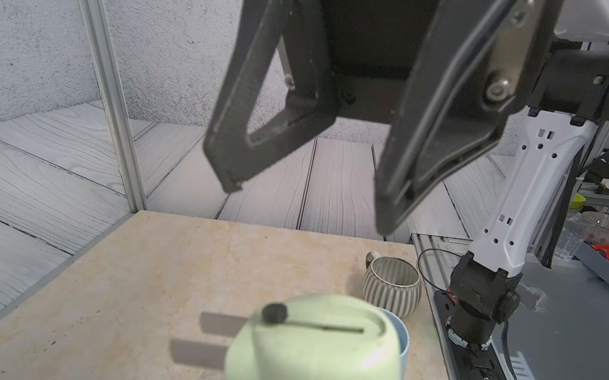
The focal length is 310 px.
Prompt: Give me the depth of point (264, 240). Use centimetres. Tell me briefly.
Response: Close to 70.6 centimetres.

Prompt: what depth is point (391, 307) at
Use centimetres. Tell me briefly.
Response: Roughly 48.8 centimetres.

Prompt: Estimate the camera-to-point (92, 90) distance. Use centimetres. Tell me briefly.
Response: Its depth is about 69.0 centimetres.

